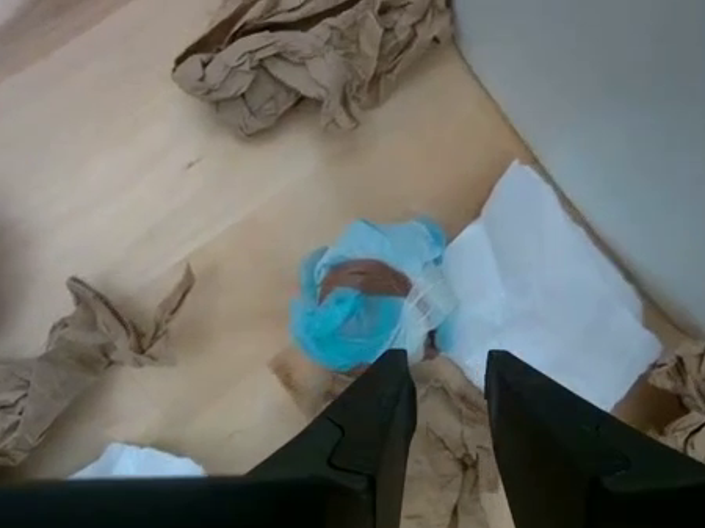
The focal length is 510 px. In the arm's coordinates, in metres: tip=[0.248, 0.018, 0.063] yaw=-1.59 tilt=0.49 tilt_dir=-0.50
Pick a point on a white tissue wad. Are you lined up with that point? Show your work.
White tissue wad: at (549, 309)
Spot straight below the gripper: (387, 356)
Offset right in the picture: about 0.058 m
Offset up in the picture: about 0.017 m
Picture right, in the arm's axes = (cos(yaw), sin(yaw)) = (cos(-1.59), sin(-1.59)) = (-0.019, -1.000)
Picture up, in the arm's axes = (-sin(yaw), cos(yaw)) = (1.000, -0.019)
Move = offset right * picture right + offset up * picture up = 0.058 * (-0.019, -1.000) + 0.017 * (1.000, -0.019) = (0.016, -0.058) m
Goal = tip + move = (0.248, 0.018) + (0.016, -0.058) = (0.264, -0.040) m
Distance to move = sqrt(0.016^2 + (-0.058)^2) = 0.060 m
Lined up (within 0.02 m)? 0.060 >= 0.02, so no
